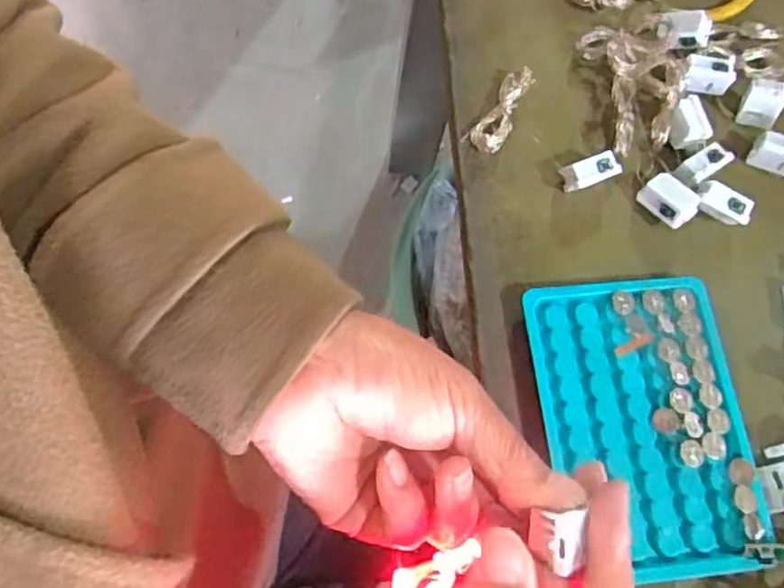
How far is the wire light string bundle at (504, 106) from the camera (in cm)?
36.6
